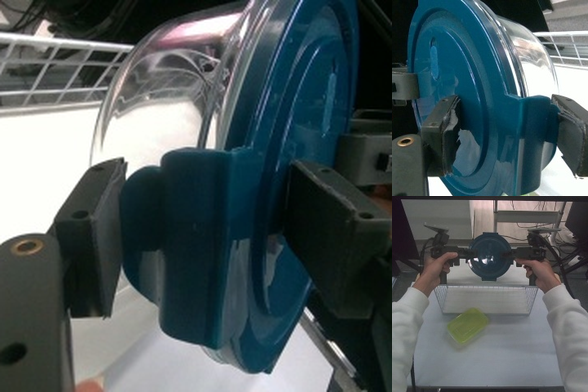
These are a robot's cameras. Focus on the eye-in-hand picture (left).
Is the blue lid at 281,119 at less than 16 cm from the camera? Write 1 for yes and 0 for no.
1
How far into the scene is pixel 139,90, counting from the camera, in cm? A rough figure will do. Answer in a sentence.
The range from the camera to pixel 139,90 is 13 cm.
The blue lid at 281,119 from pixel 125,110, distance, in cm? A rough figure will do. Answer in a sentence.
In the real scene, the blue lid at 281,119 and pixel 125,110 are separated by 6 cm, point to point.
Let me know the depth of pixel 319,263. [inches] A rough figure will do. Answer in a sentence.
Pixel 319,263 lies at roughly 4 in from the camera.
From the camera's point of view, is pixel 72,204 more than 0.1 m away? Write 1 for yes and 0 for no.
0
